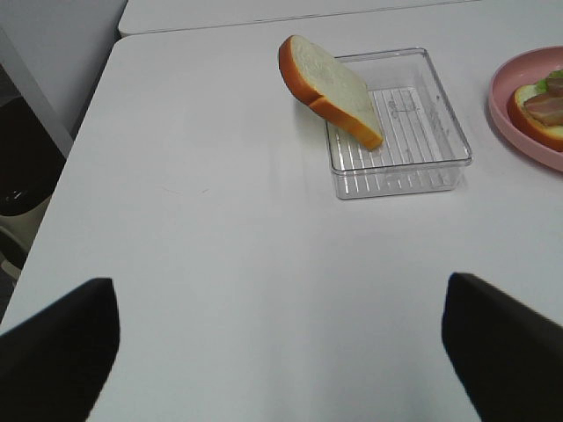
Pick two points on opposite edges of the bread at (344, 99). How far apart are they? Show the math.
Physical size: about 13.9 cm
Opposite edges: (279, 50), (380, 126)
Size in the image = sqrt((380 - 279)^2 + (126 - 50)^2) = 126 px
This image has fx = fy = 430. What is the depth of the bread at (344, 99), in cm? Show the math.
Depth = focal length * physical size / size in the image = 430 * 13.9 / 126 = 47.4 cm
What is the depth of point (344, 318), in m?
0.365
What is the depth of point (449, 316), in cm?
11.8
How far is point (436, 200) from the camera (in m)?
0.437
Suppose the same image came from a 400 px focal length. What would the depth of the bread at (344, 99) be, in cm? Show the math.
Depth = focal length * physical size / size in the image = 400 * 13.9 / 126 = 44.1 cm
